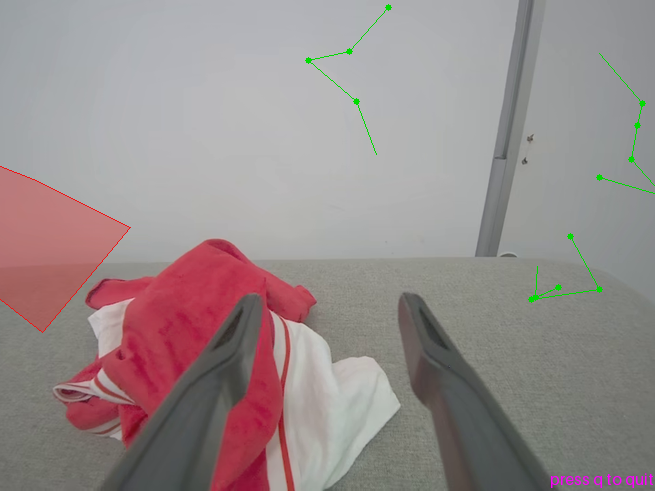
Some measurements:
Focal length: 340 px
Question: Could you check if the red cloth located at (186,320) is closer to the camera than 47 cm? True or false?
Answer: True

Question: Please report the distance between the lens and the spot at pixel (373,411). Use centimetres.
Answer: 21.8 cm

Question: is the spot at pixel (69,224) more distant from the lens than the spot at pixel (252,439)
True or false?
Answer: True

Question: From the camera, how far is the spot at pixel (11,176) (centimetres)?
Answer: 55.1 cm

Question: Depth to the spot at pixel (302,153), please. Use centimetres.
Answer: 54.2 cm

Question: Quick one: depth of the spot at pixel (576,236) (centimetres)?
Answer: 62.4 cm

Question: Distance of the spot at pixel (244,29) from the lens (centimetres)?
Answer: 47.2 cm

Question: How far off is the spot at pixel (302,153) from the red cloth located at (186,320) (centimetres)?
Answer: 39.9 cm

